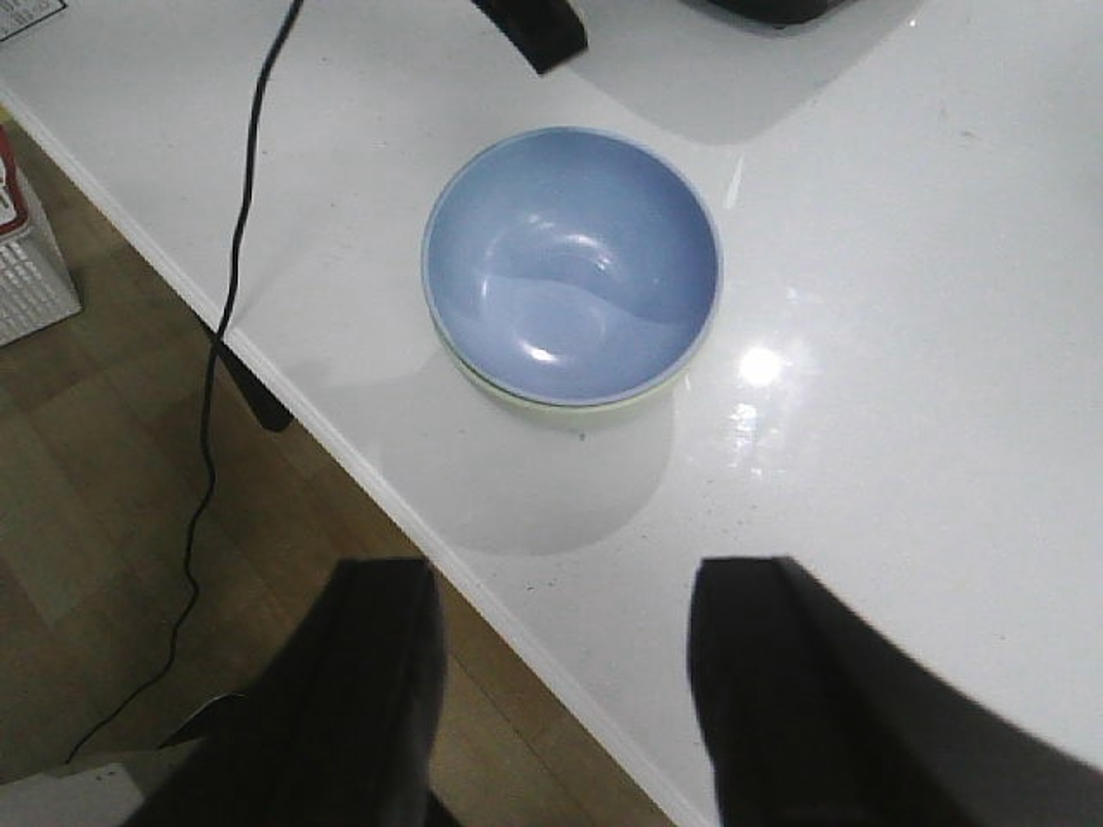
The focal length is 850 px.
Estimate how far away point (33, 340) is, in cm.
138.7
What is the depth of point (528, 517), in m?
0.40
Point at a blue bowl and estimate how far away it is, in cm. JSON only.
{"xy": [573, 254], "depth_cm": 44.2}
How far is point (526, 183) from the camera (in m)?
0.41
